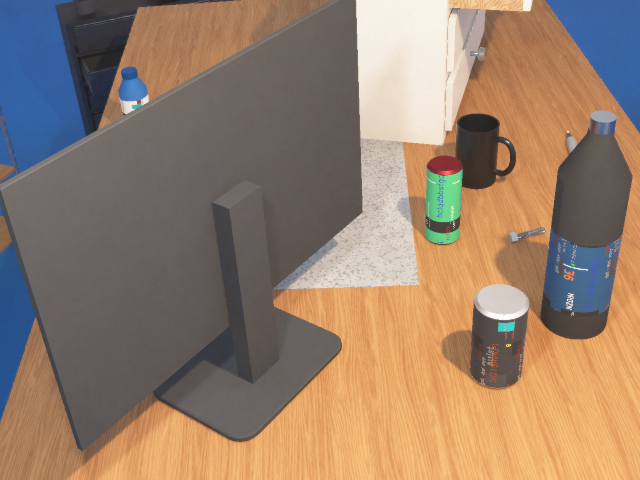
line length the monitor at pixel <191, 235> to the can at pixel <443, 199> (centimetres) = 47
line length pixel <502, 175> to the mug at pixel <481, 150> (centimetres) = 6
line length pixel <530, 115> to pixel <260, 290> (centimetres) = 84
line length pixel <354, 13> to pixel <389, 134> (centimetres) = 55
